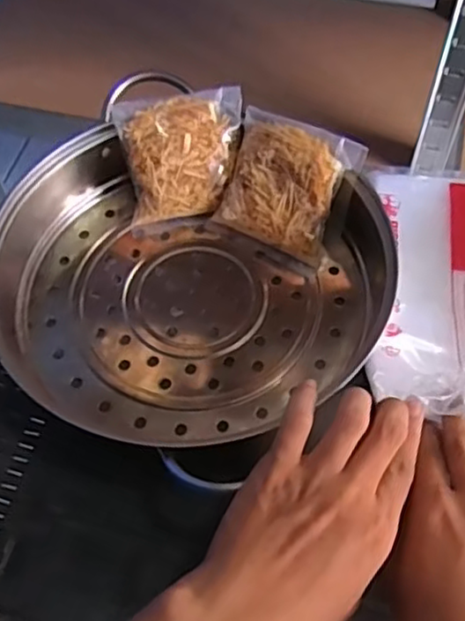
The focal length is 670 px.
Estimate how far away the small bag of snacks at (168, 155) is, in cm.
50.7
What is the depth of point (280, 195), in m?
0.477
